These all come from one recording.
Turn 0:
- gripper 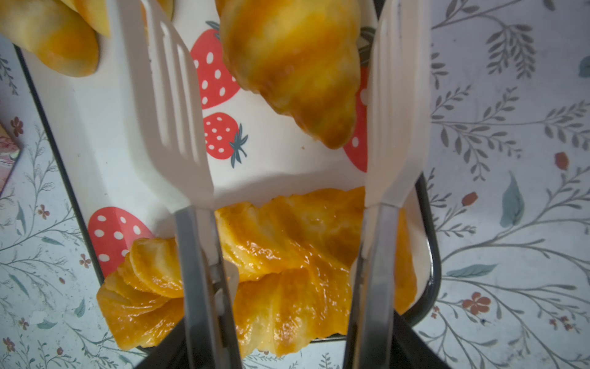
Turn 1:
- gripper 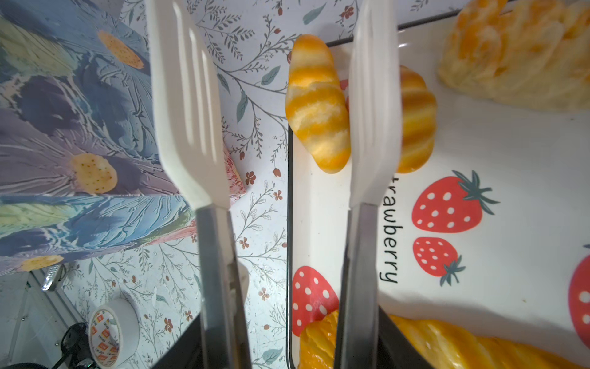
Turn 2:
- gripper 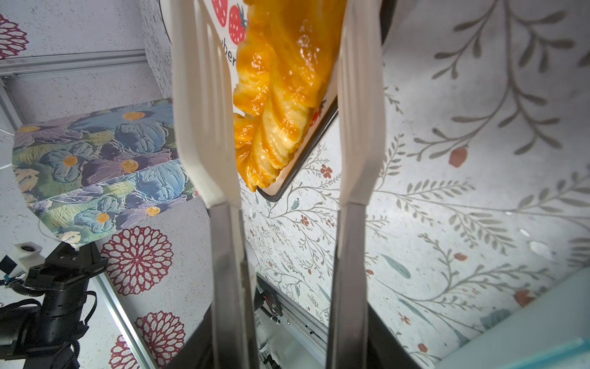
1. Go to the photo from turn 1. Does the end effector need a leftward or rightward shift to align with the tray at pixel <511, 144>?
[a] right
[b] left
a
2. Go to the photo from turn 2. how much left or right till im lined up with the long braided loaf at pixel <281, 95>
6 millimeters to the left
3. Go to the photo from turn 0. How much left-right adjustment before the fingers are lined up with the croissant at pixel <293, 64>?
2 millimeters to the right
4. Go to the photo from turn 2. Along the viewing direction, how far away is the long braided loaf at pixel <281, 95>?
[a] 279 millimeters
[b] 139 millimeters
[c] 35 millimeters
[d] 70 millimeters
b
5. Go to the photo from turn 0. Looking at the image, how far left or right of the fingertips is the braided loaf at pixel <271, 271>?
12 millimeters to the left
